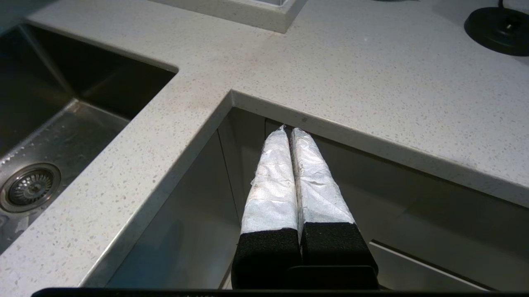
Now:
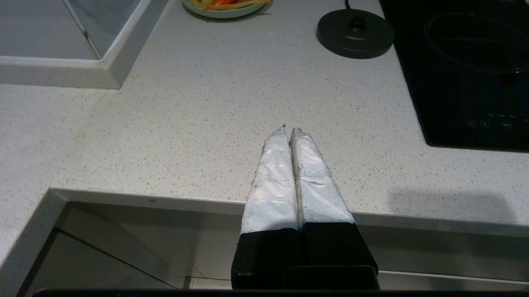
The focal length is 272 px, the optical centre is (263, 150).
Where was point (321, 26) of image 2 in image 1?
[471, 19]
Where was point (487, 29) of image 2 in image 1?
out of view
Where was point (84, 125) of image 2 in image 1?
[256, 53]
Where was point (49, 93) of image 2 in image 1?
[230, 25]
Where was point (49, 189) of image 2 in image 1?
[231, 90]
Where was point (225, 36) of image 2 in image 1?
[375, 11]
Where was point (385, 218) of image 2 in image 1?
[514, 187]
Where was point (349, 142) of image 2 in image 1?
[487, 119]
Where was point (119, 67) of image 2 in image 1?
[290, 15]
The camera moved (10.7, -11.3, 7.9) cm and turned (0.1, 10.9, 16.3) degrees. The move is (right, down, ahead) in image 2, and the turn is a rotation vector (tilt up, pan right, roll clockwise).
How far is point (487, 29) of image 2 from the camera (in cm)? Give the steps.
Same point in image 1: out of view, so can't triangulate
Depth by eye ≈ 51.2 cm
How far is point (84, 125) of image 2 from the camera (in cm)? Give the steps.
Same point in image 1: (256, 53)
Lens distortion: small
With the camera's turn undone = (256, 53) rotated by (-0.1, -10.9, -16.3) degrees = (176, 64)
Shift in x = 176 − 84 = 92 px
Pixels from centre = 176 − 263 = -87 px
Depth = (focal length × move right − pixels from centre × move ahead) ÷ shift = (272 × 10.7 − (-87) × 7.9) ÷ 92 = (2910.4 − (-687.3)) ÷ 92 = 3597.7 ÷ 92 = 39.1 cm
